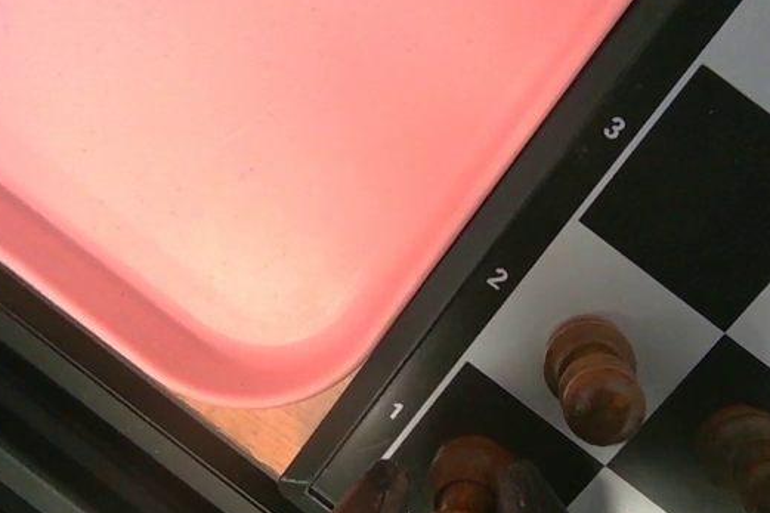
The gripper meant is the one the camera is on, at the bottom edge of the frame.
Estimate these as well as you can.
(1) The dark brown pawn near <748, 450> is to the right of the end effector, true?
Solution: Yes.
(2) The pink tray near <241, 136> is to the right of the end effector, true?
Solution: No.
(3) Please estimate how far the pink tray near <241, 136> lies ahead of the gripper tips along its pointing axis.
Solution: 4.7 cm.
